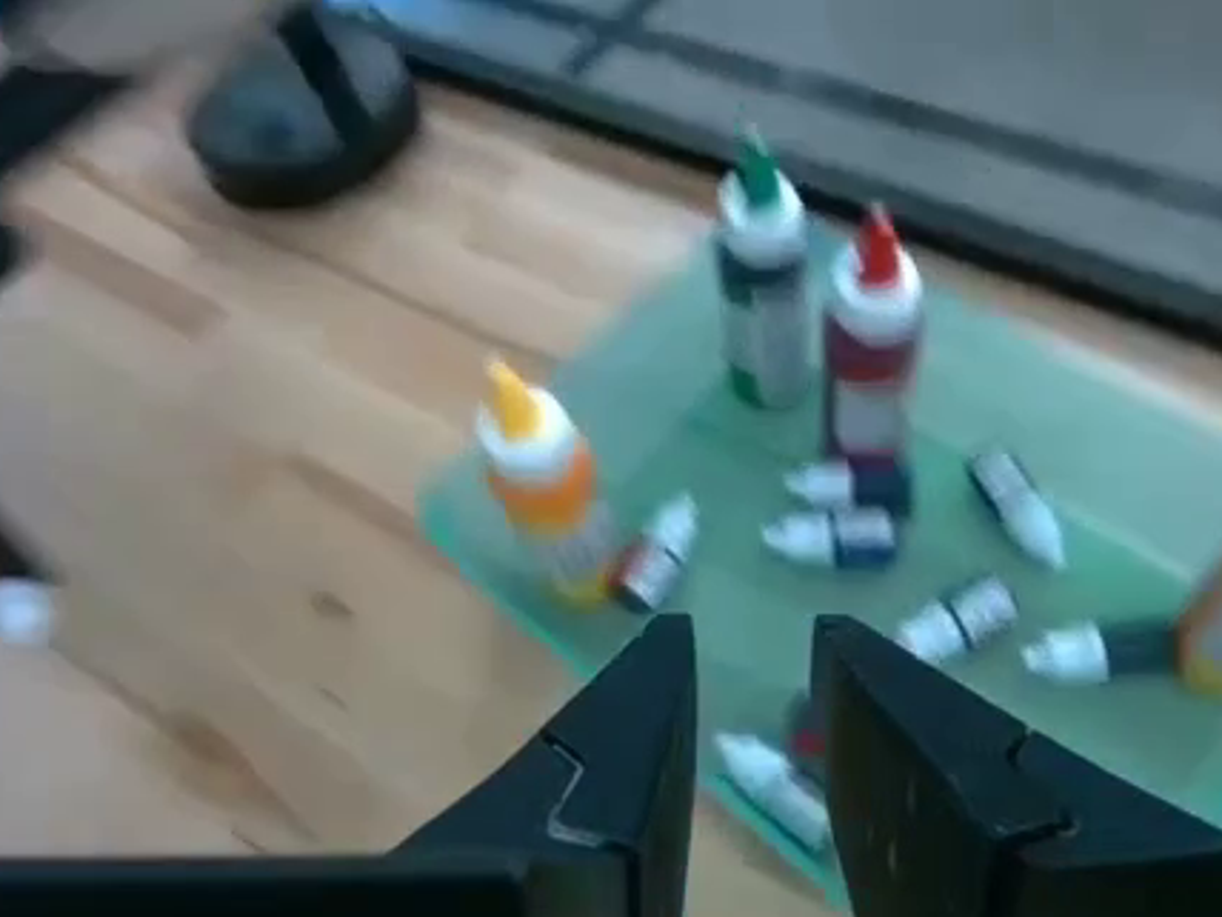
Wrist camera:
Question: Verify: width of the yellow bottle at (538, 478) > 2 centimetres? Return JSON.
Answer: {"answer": true}

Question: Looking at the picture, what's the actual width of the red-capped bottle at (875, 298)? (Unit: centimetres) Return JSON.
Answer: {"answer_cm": 3.0}

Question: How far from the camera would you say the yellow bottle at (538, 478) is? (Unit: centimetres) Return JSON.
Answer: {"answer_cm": 28.3}

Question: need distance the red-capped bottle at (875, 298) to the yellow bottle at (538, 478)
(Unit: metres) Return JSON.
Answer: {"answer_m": 0.121}

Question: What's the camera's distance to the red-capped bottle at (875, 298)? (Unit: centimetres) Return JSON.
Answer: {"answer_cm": 29.5}

